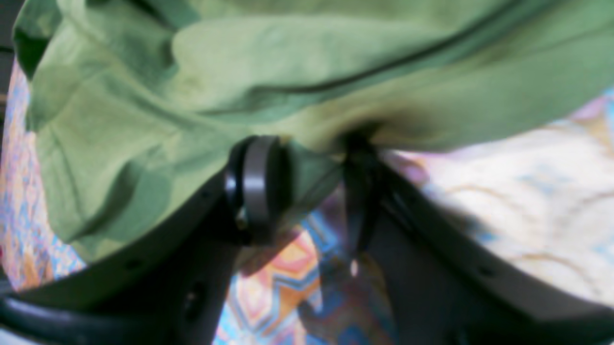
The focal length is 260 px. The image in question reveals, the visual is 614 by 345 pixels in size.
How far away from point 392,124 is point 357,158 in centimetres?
1.8

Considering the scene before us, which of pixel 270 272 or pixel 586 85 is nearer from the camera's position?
pixel 586 85

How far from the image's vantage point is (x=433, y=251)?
6.2 centimetres

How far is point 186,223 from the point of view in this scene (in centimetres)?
7.1

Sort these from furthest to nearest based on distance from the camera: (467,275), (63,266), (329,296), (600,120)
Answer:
(63,266) → (329,296) → (600,120) → (467,275)

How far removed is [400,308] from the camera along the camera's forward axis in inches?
3.36

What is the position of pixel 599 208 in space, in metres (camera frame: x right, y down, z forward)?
(0.089, 0.011, 0.078)

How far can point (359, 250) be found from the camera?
117 mm

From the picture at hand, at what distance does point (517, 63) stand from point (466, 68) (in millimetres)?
14

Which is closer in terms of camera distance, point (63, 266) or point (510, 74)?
point (510, 74)

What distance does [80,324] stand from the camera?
42 mm

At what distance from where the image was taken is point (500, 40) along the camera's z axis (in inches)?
3.37

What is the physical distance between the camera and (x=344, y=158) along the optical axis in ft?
0.35

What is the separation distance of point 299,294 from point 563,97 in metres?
0.13

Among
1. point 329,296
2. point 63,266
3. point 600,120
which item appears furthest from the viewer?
point 63,266

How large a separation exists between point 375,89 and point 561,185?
0.229 ft

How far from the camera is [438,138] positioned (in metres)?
0.10

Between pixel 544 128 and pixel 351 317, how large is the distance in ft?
0.34

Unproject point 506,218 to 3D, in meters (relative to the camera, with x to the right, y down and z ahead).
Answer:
(0.069, 0.016, 0.090)

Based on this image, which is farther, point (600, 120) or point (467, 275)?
point (600, 120)

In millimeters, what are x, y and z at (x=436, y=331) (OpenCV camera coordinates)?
(33, 40, 67)

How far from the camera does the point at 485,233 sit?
3.66 inches

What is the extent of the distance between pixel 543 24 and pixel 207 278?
0.13 metres
